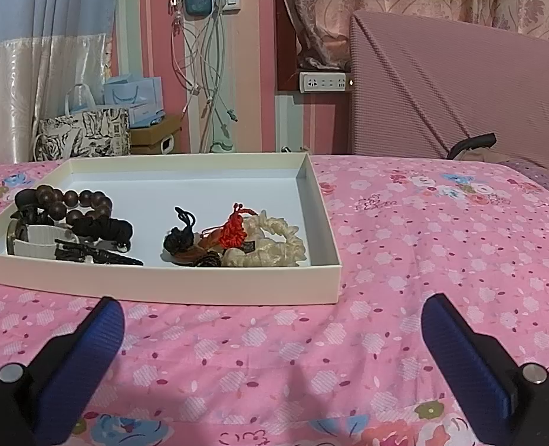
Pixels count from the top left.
The estimated depth of the white strap located at (37, 238) from the camera is 28 centimetres.
The depth of the shallow cream tray located at (152, 281) is 24 centimetres.
Given the point at (347, 20) and the red knotted tassel located at (236, 225), the farther one from the lens is the point at (347, 20).
